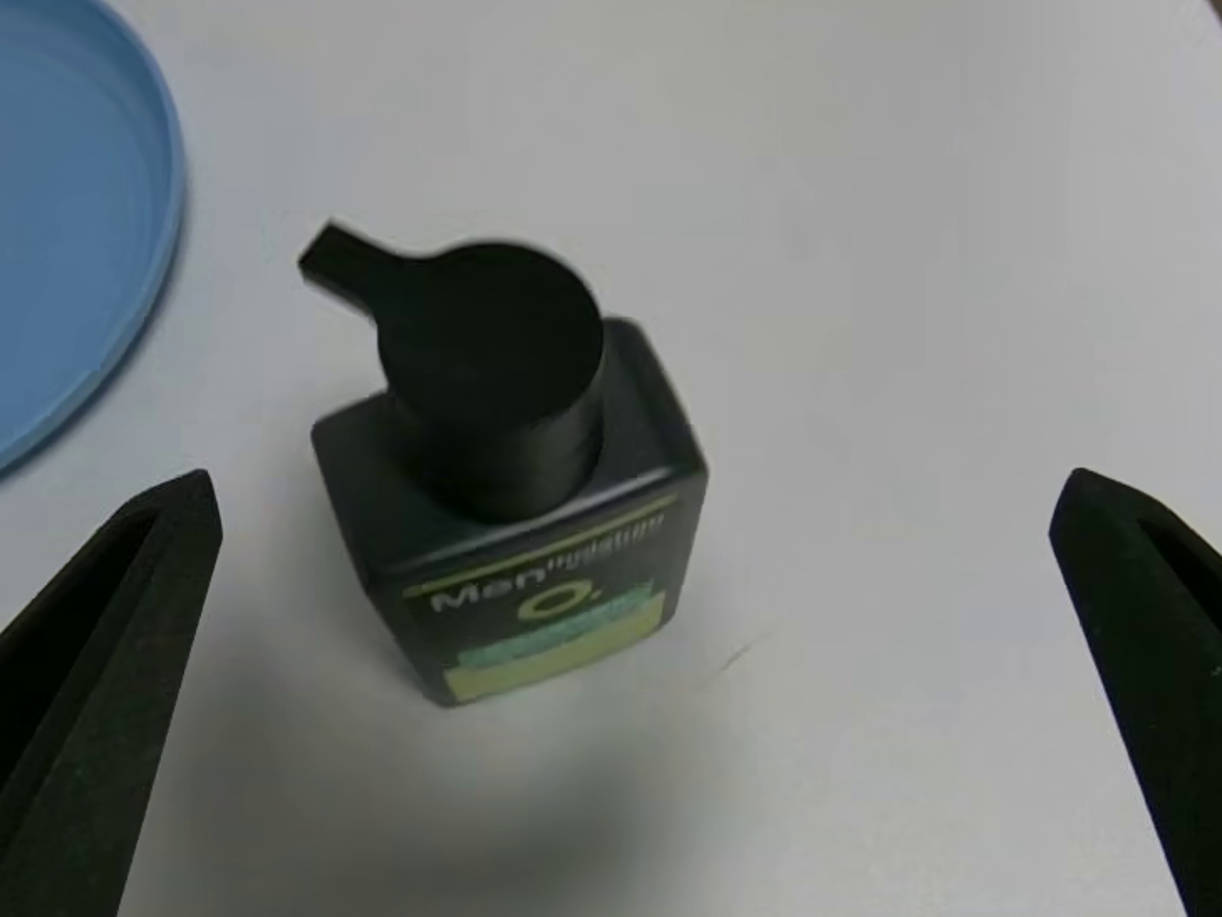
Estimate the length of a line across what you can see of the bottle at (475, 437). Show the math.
Actual size ~ 6.1 cm
Opposite edges: (327, 490), (662, 371)
Apparent size = sqrt((662 - 327)**2 + (490 - 371)**2) = 356 px
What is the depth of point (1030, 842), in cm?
25.4
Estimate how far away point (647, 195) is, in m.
0.325
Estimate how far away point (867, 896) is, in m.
0.251
